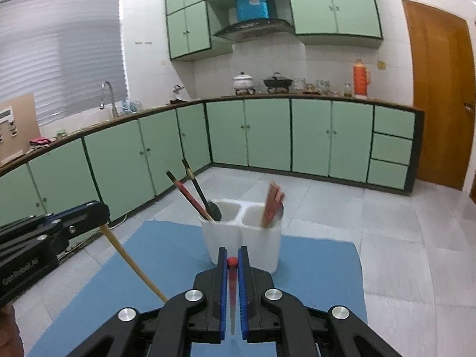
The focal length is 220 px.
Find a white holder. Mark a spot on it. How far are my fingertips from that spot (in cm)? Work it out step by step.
Where the fingertips would meet: at (233, 257), depth ≈ 12.9 cm
White holder: at (238, 228), depth ≈ 35.8 cm
Forward = object depth − fingertip depth = 35.8 − 12.9 = 22.9 cm
Right of the fingertips ≈ 1.0 cm
Down from the fingertips ≈ 1.5 cm
Total distance = √(forward² + right² + down²) = √(22.9² + 1.0² + 1.5²) = 23.0 cm
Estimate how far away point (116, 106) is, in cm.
176.6
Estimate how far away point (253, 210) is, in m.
0.396
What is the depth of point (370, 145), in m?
1.474
